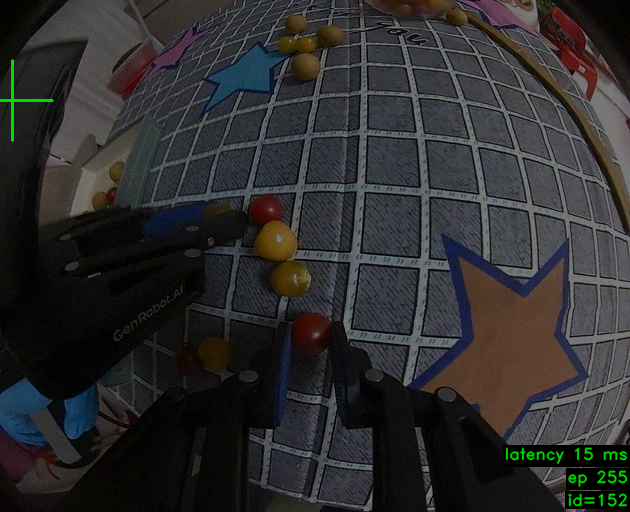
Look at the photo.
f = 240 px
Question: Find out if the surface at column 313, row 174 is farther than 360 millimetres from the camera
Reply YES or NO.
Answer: NO

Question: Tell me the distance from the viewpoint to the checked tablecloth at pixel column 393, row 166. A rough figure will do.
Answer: 135 millimetres.

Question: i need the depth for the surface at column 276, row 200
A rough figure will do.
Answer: Maybe 143 millimetres.

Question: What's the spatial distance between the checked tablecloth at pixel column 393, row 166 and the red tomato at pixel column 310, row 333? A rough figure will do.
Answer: roughly 111 millimetres

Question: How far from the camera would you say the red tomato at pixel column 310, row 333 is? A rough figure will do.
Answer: Roughly 108 millimetres from the viewpoint.

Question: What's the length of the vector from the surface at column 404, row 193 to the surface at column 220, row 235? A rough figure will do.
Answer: It comes to 109 millimetres.

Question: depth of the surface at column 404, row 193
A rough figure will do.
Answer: It's about 132 millimetres away.

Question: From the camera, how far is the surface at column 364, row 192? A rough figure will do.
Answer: Depth: 138 millimetres.

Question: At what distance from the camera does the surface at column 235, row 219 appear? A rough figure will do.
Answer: Roughly 140 millimetres.

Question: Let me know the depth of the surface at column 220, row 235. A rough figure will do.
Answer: That's 126 millimetres.

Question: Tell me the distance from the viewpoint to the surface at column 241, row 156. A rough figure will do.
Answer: 171 millimetres, roughly.

